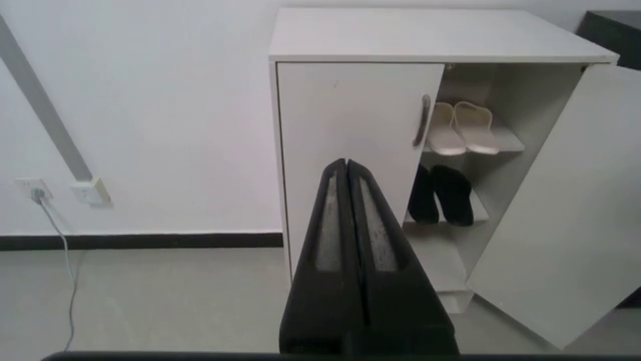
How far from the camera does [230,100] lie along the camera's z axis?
760 millimetres

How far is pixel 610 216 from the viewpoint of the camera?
1.824 ft

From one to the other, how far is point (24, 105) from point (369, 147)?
79.4 cm

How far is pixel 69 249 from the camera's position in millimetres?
1059

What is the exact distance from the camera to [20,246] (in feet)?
3.429

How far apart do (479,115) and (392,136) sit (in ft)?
0.884

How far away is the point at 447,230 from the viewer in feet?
3.246

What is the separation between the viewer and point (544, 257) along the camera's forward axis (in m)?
0.671

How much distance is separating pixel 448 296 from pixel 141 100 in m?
0.958

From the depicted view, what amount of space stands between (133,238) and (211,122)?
1.694 ft

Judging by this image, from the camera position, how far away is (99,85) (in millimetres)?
725

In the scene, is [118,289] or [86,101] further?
[118,289]

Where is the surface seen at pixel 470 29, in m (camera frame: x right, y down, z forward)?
(0.243, -0.251, 0.529)

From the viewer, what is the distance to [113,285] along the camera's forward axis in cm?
98.8

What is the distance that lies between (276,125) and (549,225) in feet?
1.815

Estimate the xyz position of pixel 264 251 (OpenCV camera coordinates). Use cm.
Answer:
(-17.9, 21.6, 107.6)

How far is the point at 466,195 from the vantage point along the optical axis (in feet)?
2.647

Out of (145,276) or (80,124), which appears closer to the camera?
(80,124)

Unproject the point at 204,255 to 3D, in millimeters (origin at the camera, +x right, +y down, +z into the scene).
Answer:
(-371, 226, 1061)

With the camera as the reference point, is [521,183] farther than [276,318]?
No

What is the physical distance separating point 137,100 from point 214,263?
53.4 centimetres

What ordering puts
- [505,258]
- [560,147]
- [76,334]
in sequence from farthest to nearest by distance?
[76,334], [505,258], [560,147]

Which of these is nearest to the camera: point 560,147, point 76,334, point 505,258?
point 560,147
